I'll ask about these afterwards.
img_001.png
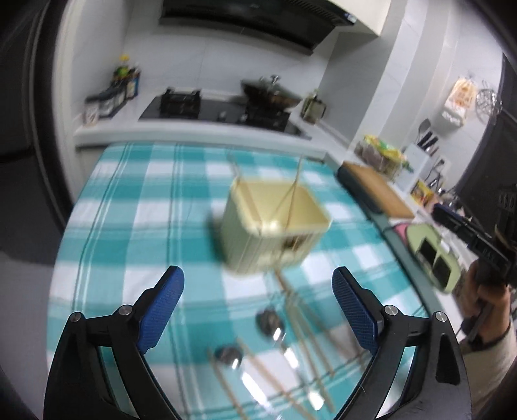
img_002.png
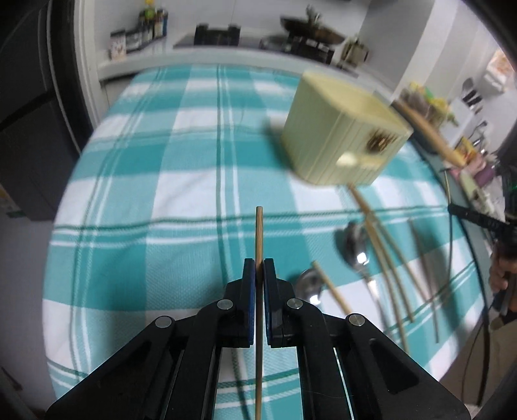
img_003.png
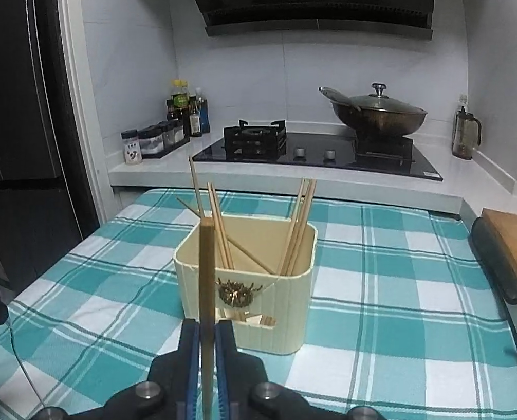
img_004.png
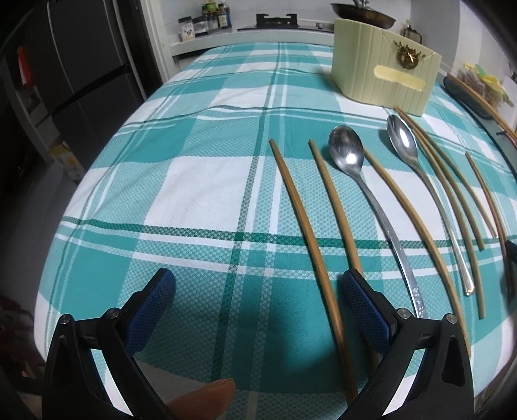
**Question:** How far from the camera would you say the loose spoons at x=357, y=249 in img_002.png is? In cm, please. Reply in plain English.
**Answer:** That's 21.0 cm.

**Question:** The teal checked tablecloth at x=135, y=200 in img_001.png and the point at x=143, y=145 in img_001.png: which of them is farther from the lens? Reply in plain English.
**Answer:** The point at x=143, y=145 in img_001.png sits farther back.

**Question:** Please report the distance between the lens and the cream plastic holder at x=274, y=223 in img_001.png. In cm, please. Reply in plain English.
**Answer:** It's 45.1 cm away.

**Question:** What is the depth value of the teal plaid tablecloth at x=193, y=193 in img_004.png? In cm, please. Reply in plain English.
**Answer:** That's 15.2 cm.

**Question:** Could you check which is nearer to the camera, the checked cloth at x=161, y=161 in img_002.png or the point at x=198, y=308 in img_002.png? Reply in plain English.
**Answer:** It looks like the point at x=198, y=308 in img_002.png is nearer.

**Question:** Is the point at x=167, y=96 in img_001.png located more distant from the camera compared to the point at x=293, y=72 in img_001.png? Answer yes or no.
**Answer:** No

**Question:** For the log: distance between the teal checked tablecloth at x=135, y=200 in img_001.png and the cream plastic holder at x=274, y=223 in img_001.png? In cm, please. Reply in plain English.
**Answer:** Roughly 32.4 cm.

